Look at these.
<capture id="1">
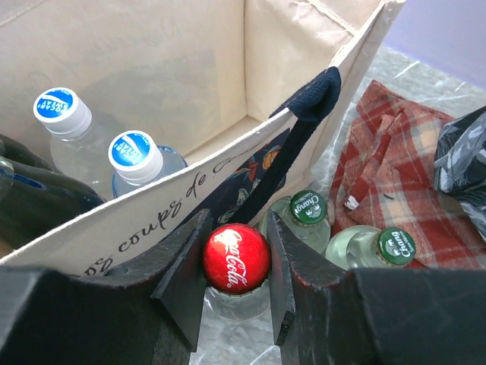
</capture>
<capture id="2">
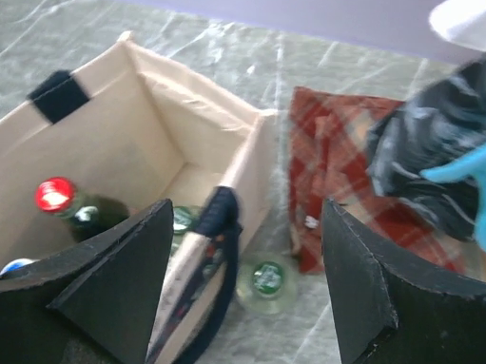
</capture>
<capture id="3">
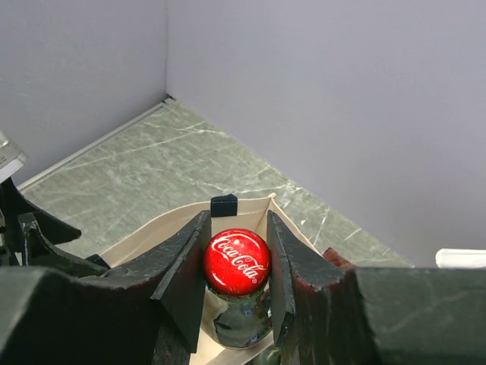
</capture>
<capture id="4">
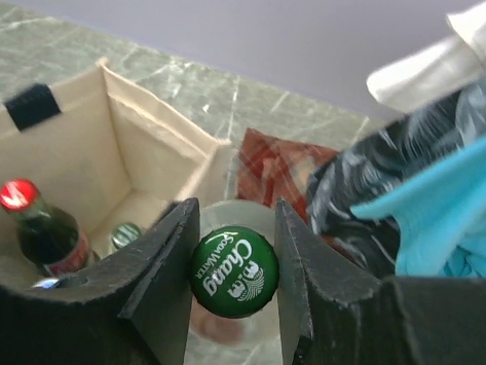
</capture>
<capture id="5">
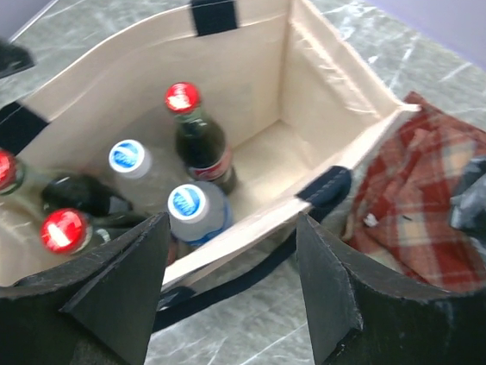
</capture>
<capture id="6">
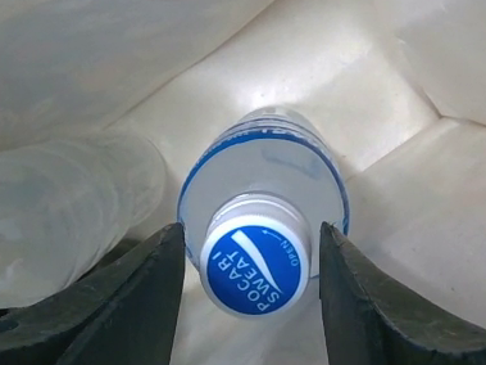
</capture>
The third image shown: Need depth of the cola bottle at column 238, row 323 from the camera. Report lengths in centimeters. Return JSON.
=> {"estimate_cm": 14.5}
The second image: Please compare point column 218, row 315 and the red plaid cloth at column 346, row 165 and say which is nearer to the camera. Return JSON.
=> {"estimate": "point column 218, row 315"}
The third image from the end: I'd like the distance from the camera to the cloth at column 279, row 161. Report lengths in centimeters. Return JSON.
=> {"estimate_cm": 60.1}
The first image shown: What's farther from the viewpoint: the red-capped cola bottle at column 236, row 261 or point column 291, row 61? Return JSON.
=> {"estimate": "point column 291, row 61"}
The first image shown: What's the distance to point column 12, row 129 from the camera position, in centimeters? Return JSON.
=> {"estimate_cm": 24.0}
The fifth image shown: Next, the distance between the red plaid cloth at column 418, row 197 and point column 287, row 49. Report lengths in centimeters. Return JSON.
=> {"estimate_cm": 26.9}
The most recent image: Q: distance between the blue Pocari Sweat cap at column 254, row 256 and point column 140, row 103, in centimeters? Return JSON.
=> {"estimate_cm": 22.8}
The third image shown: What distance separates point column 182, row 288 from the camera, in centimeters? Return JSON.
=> {"estimate_cm": 9.3}
